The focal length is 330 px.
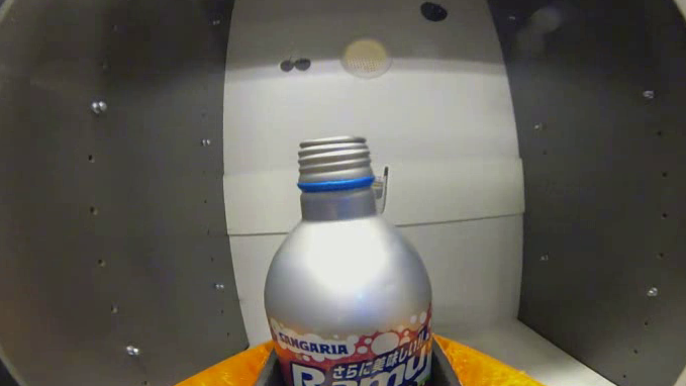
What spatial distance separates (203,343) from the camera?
24.5 cm

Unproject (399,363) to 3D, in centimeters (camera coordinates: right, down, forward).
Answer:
(1.8, 6.4, 9.2)

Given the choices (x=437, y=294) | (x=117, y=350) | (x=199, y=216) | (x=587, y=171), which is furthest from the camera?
(x=437, y=294)

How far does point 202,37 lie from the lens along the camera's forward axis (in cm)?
28.3

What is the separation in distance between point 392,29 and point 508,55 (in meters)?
0.152

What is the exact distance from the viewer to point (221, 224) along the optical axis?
1.105 feet

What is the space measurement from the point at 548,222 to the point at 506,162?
0.098 meters

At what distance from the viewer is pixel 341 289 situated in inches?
3.61

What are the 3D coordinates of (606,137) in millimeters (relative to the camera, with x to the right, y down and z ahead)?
(211, -52, 193)

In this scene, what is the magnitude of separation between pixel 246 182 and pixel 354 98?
0.164 m

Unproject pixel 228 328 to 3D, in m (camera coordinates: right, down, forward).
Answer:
(-0.127, 0.166, 0.309)

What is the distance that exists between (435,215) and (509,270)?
0.421ft

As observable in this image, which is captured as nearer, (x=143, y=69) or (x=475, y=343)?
(x=143, y=69)

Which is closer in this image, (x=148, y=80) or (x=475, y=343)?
(x=148, y=80)

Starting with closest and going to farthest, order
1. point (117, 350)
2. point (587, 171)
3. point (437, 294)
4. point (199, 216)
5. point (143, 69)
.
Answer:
1. point (117, 350)
2. point (143, 69)
3. point (587, 171)
4. point (199, 216)
5. point (437, 294)

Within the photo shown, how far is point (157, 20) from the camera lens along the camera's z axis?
7.53 inches

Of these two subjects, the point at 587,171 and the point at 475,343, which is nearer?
the point at 587,171

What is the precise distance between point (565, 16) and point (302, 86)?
299mm

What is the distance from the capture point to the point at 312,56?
14.13 inches

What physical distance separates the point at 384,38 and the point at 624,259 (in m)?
0.373

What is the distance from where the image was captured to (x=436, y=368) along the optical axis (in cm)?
11.0

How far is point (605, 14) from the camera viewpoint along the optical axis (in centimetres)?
15.2

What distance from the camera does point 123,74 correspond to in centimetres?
16.5
